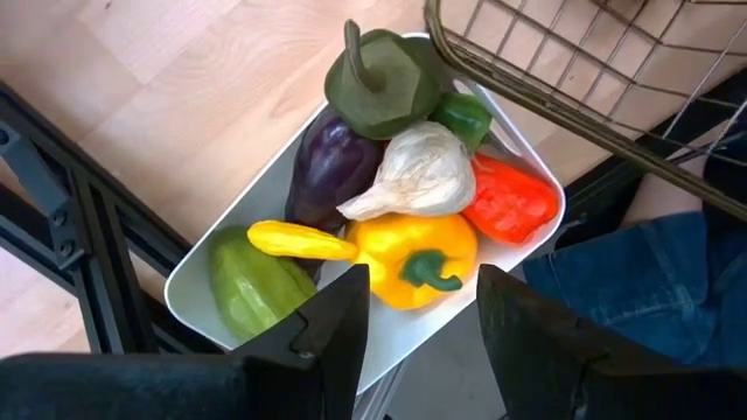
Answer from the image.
The gripper, to aim squarely at the eggplant near (327, 163), must move in the image up.
The white tray near (210, 306) lies ahead of the gripper tips, along the gripper axis, by 91 mm.
As shown by the wrist cam, the gripper reaches the white tray near (210, 306) in aim by moving down.
Aligning the TCP with the yellow pepper near (416, 259) requires a shift to the right.
